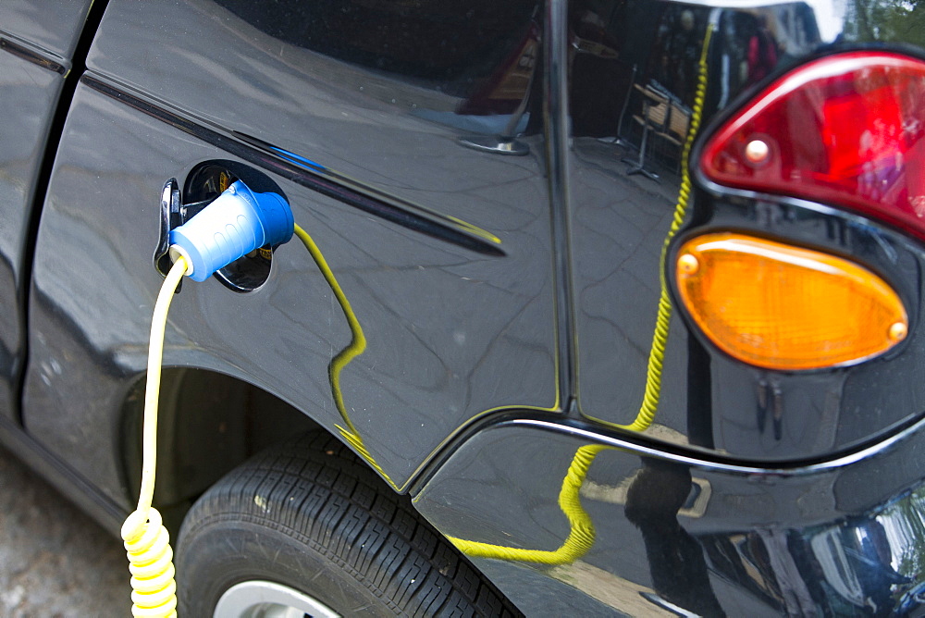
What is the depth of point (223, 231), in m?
0.945
